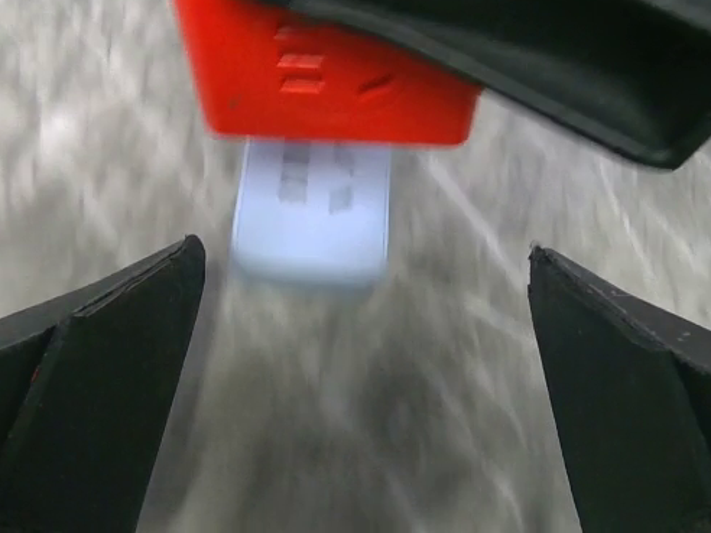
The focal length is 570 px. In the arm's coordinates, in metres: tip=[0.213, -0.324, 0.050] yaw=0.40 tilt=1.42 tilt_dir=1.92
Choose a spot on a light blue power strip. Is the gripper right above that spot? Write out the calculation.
Light blue power strip: pixel (309, 228)
Going straight down, the gripper lands at: (364, 257)
Error right in the image ≈ -0.014 m
Error up in the image ≈ 0.009 m
Image right, in the arm's axes = (cos(yaw), sin(yaw)) = (cos(0.40), sin(0.40)) = (0.921, 0.389)
Image up, in the arm's axes = (-sin(yaw), cos(yaw)) = (-0.389, 0.921)
Move = error right * image right + error up * image up = -0.014 * (0.921, 0.389) + 0.009 * (-0.389, 0.921) = (-0.016, 0.003) m
New position = tip + move = (0.213, -0.324) + (-0.016, 0.003) = (0.197, -0.321) m
Length of the move = sqrt((-0.016)^2 + 0.003^2) = 0.016 m
Lined up (within 0.02 m)? 0.016 < 0.02, so yes
